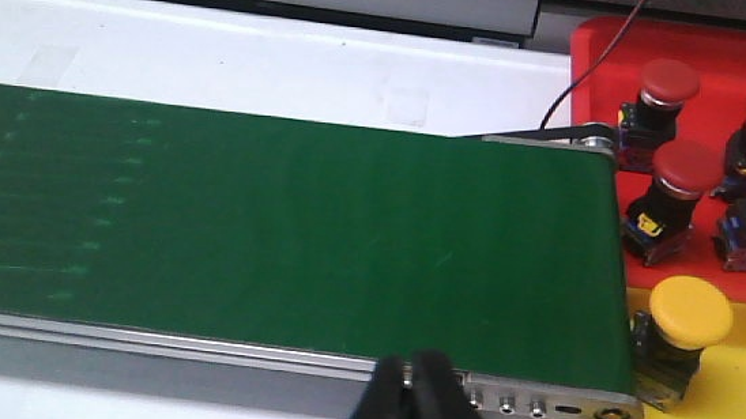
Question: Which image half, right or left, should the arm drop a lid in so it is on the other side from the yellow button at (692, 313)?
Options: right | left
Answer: left

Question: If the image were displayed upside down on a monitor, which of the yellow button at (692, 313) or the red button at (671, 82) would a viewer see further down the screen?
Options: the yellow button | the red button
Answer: the red button

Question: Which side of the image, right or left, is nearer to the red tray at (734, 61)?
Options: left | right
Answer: right

